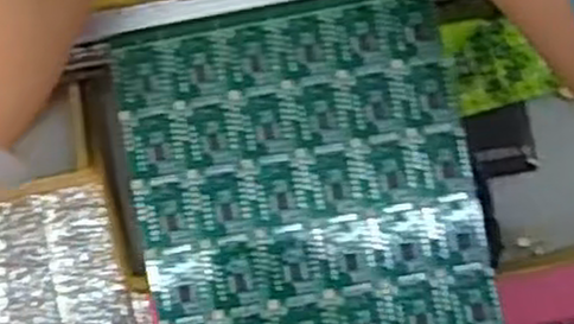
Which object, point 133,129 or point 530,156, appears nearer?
point 133,129

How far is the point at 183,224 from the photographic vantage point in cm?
35.6

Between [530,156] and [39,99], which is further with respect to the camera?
[530,156]

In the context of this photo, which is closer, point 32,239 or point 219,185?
point 219,185

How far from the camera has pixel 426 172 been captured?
1.198 feet

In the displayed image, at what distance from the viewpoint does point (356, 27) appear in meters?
0.371

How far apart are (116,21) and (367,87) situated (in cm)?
10.3

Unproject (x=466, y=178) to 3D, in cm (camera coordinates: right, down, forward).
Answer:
(7.0, 0.7, 36.5)

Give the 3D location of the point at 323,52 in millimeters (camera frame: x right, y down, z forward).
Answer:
(14, -44, 368)

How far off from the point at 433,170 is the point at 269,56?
79mm

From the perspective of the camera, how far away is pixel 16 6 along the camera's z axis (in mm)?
267

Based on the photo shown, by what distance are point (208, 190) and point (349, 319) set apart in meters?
0.075

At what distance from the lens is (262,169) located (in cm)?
36.1

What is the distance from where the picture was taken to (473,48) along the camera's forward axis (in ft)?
1.463

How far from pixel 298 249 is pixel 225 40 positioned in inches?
3.48

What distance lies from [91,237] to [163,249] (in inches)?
4.09

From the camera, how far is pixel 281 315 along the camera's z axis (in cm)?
35.4

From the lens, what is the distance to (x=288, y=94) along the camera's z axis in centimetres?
36.5

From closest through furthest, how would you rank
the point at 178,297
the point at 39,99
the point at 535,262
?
the point at 39,99 → the point at 178,297 → the point at 535,262

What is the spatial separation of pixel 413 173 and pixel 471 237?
0.033 m

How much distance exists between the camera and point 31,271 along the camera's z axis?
444mm

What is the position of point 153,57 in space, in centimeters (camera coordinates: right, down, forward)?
(-5.4, -4.2, 36.4)

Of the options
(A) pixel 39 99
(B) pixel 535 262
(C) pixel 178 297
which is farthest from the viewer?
(B) pixel 535 262
